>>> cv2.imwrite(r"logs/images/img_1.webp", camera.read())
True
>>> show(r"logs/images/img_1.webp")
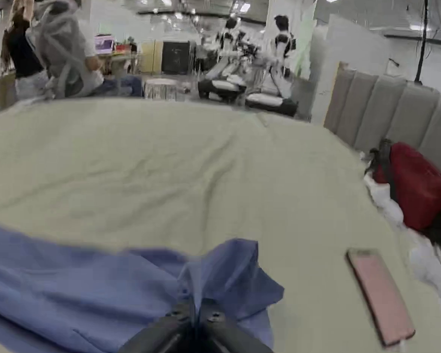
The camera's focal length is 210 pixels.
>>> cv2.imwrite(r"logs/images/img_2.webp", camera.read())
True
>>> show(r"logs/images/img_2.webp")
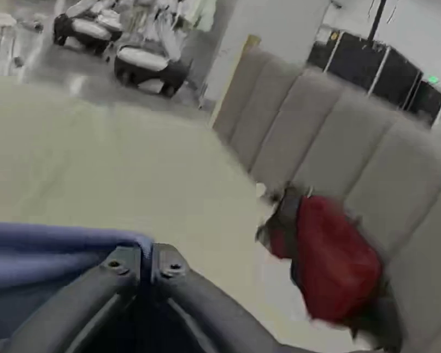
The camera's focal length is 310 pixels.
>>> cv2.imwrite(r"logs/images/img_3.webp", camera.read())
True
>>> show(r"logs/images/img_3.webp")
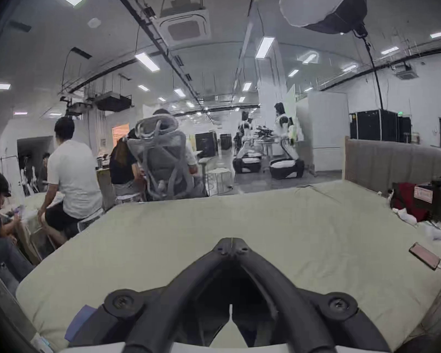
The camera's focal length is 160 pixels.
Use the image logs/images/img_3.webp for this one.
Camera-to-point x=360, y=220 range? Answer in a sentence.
The photo places point x=360, y=220 at a depth of 0.52 m.
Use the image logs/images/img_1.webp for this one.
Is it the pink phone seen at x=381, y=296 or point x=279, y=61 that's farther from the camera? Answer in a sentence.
Between the pink phone seen at x=381, y=296 and point x=279, y=61, the more distant from the lens is point x=279, y=61.
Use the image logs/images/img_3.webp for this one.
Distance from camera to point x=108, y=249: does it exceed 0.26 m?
yes
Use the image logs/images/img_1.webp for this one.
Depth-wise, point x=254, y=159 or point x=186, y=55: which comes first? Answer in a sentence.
Depth-wise, of point x=254, y=159 and point x=186, y=55, the nearer is point x=254, y=159.
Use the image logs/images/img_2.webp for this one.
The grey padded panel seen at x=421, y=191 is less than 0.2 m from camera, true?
no
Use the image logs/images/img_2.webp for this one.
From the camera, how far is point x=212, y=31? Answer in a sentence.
The distance from the camera to point x=212, y=31 is 3.11 m.
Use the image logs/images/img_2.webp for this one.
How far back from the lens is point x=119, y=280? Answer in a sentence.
The estimated depth of point x=119, y=280 from the camera is 0.09 m.
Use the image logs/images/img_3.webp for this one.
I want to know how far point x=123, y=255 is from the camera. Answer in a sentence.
From the lens, point x=123, y=255 is about 0.53 m away.
